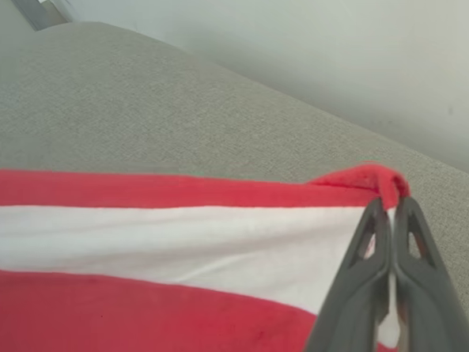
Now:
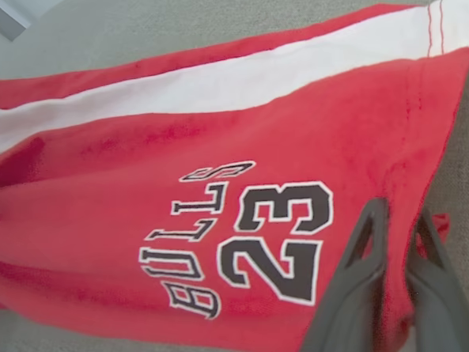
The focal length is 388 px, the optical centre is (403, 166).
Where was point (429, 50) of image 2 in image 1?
out of view
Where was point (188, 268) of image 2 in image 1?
out of view
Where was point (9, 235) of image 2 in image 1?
out of view
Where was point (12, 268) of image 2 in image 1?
out of view
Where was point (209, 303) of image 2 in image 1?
out of view
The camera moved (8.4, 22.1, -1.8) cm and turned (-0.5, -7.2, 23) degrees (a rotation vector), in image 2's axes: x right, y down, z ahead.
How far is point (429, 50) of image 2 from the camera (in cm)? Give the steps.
Match in image 1: out of view, so can't triangulate
Depth by eye ≈ 14.9 cm
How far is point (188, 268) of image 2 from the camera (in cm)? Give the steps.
Match in image 1: out of view, so can't triangulate
Depth by eye ≈ 12.0 cm
